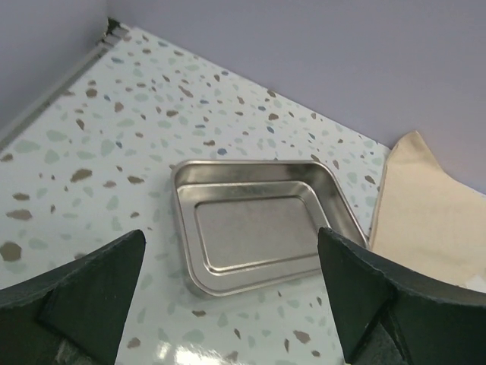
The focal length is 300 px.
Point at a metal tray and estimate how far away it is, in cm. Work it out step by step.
Location: (252, 216)
Edges: (258, 161), (281, 281)
Apparent size = √((281 - 258)² + (281 - 161)²) = 122 px
Real size ≈ 15.3 cm
Depth = focal length × real size / apparent size = 300 × 15.3 / 122 = 37.6 cm
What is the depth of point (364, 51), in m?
0.498
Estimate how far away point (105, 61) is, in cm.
45.4
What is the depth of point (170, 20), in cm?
51.8
